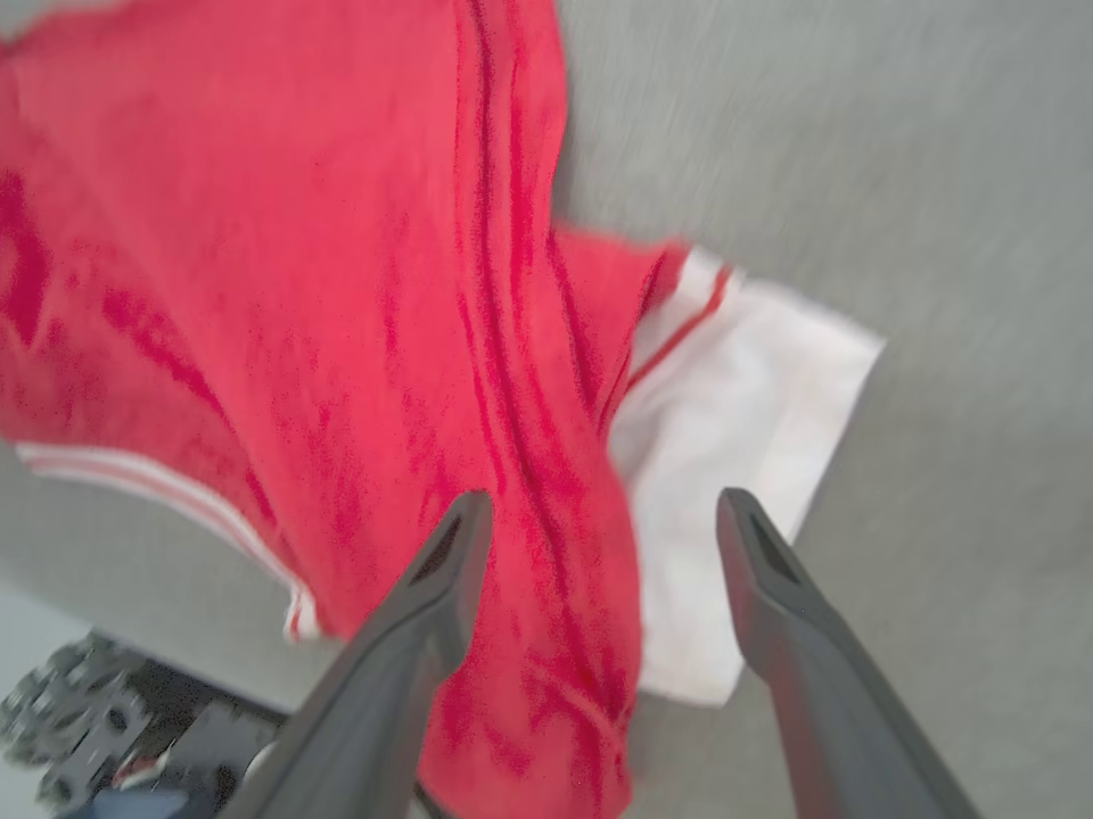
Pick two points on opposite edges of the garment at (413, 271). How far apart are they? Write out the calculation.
Real size ≈ 20.5 cm
Edges: (216, 533), (564, 72)
Size in pixels = √((564 - 216)² + (533 - 72)²) = 578 px
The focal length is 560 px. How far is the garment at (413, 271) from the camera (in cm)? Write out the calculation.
Distance from the camera = focal length · real size / size in pixels = 560 · 20.5 / 578 = 19.9 cm
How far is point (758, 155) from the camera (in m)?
0.165
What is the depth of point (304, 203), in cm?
19.3
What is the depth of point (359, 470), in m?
0.193
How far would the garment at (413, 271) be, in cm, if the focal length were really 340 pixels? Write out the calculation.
Distance from the camera = focal length · real size / size in pixels = 340 · 20.5 / 578 = 12.1 cm
